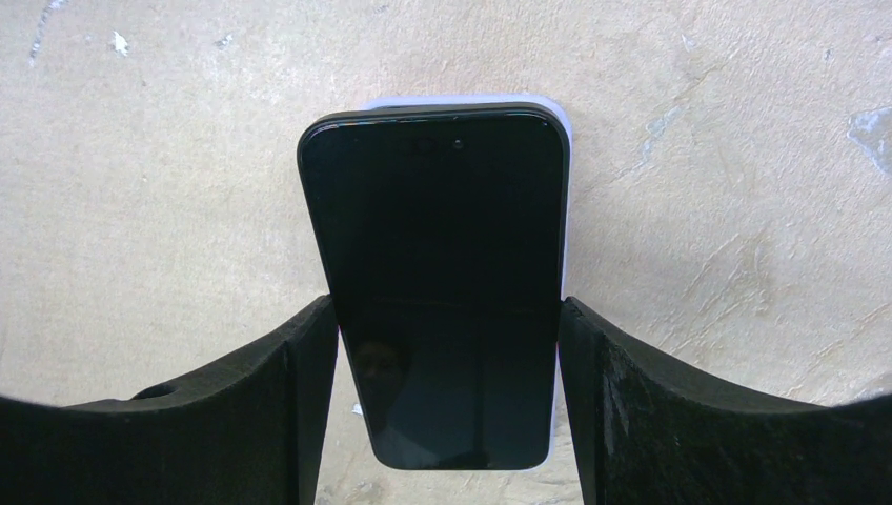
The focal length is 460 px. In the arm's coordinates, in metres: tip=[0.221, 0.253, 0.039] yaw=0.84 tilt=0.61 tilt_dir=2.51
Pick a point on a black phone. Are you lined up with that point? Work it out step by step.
Black phone: pixel (434, 181)
Spot straight below the gripper: (449, 306)
Error right in the image ≈ -0.003 m
Error up in the image ≈ 0.041 m
Image right, in the arm's axes = (cos(yaw), sin(yaw)) = (cos(0.84), sin(0.84)) = (0.667, 0.745)
Image up, in the arm's axes = (-sin(yaw), cos(yaw)) = (-0.745, 0.667)
Move = error right × image right + error up × image up = -0.003 × (0.667, 0.745) + 0.041 × (-0.745, 0.667) = (-0.033, 0.025) m
Target = tip + move = (0.221, 0.253) + (-0.033, 0.025) = (0.188, 0.278) m
Distance to move = √((-0.033)² + 0.025²) = 0.041 m
Lined up (within 0.02 m)? 0.041 ≥ 0.02, so no
